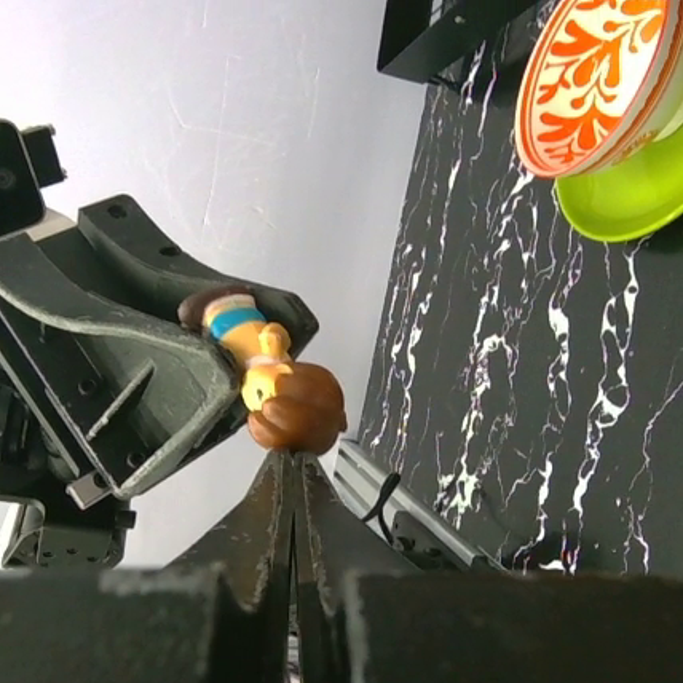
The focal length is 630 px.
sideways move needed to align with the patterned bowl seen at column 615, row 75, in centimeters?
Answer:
18.8 centimeters right
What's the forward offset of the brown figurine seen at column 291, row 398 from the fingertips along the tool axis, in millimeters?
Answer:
9 millimeters
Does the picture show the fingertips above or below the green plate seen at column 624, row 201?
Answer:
Below
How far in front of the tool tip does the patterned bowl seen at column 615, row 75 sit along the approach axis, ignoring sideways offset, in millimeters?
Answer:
290 millimeters
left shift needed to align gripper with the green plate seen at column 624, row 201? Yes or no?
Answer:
No
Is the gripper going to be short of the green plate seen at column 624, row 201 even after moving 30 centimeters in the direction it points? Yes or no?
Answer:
No
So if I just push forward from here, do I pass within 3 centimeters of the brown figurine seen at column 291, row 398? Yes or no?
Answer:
Yes
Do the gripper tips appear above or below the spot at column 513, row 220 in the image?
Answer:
Below
